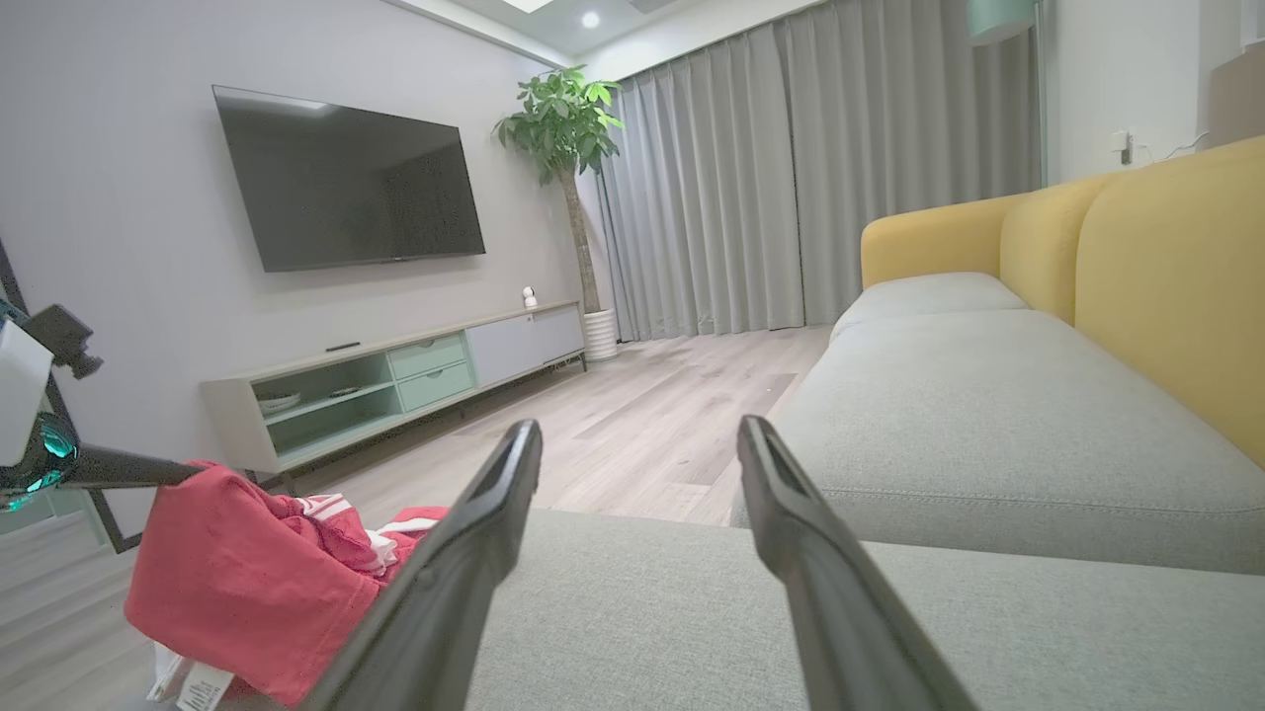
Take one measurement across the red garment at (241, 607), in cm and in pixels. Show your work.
Real size: about 13.9 cm
Endpoints: (213, 666), (293, 498)
Apparent size = sqrt((293 - 213)^2 + (666 - 498)^2) = 186 px
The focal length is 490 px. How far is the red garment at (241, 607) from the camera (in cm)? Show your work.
Depth = focal length * real size / apparent size = 490 * 13.9 / 186 = 36.6 cm
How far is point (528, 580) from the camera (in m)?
0.434
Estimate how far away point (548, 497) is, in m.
1.521
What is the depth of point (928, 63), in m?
2.899
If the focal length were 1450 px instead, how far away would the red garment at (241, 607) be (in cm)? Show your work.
Depth = focal length * real size / apparent size = 1450 * 13.9 / 186 = 108.4 cm
